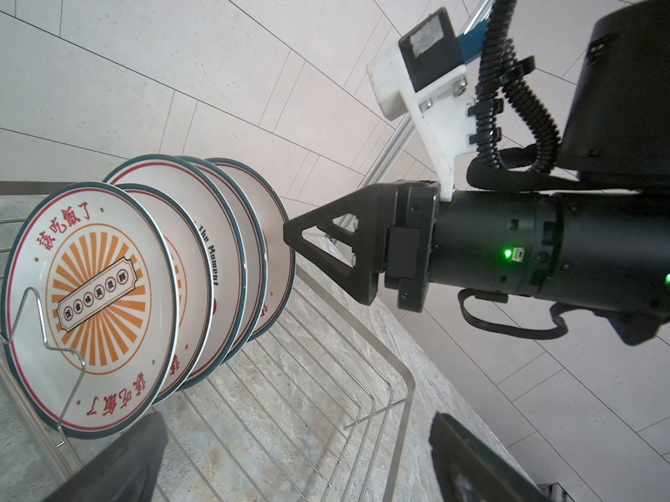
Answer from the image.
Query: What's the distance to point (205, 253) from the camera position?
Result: The range from the camera to point (205, 253) is 20.7 cm.
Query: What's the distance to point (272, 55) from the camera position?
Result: The range from the camera to point (272, 55) is 48.3 cm.
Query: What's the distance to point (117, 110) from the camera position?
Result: The range from the camera to point (117, 110) is 38.2 cm.
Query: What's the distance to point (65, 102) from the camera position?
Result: The range from the camera to point (65, 102) is 34.0 cm.
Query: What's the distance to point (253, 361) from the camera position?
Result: The range from the camera to point (253, 361) is 36.8 cm.
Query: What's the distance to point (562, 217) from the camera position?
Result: The range from the camera to point (562, 217) is 15.8 cm.
